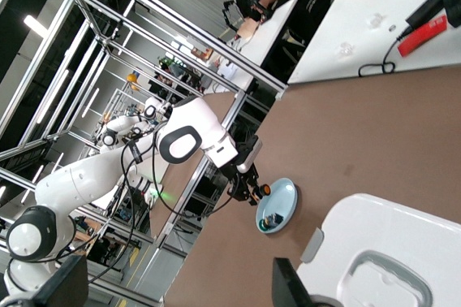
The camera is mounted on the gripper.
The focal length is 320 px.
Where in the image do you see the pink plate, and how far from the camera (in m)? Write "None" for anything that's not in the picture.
None
